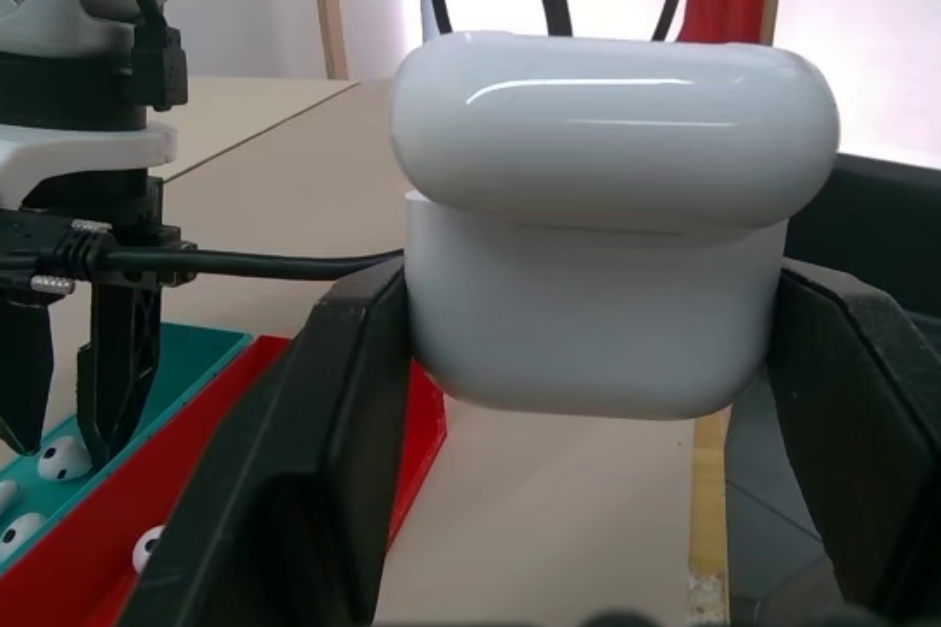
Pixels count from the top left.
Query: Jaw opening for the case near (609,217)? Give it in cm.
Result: approximately 4.7 centimeters
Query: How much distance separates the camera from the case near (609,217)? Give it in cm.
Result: approximately 7.6 centimeters
